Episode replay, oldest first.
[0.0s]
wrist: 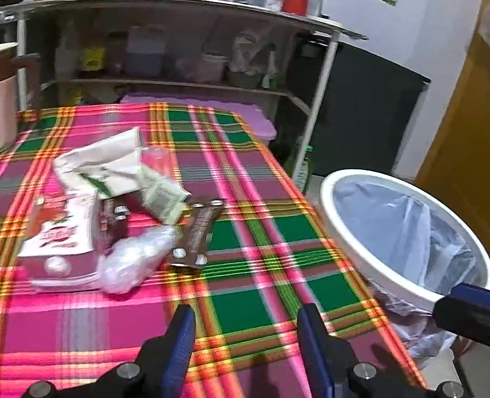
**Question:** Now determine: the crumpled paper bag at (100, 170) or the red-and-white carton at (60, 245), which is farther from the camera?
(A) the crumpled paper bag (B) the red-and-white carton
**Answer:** A

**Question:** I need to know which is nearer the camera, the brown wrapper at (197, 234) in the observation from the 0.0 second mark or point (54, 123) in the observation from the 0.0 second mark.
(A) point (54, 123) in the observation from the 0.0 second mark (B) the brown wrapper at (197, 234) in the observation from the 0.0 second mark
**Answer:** B

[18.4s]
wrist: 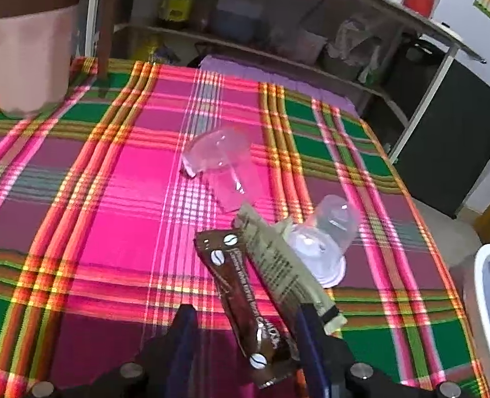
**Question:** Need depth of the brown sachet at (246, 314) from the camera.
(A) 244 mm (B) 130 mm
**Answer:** B

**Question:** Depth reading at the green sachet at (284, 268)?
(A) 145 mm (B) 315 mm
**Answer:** A

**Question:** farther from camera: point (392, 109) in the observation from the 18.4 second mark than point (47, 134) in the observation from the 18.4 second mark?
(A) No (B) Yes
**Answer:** B

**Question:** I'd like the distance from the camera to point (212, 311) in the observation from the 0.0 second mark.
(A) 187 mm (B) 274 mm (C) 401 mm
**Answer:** A

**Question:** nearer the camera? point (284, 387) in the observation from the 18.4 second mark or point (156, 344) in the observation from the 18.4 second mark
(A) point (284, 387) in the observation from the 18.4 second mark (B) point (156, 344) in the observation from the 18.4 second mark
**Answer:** B

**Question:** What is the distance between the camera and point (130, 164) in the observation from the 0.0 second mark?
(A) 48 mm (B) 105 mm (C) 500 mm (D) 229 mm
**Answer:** D

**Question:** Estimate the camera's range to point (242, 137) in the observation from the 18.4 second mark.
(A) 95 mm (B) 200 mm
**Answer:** B

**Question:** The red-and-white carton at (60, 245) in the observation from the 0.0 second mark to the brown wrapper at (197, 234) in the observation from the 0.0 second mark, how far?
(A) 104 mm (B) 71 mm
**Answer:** A

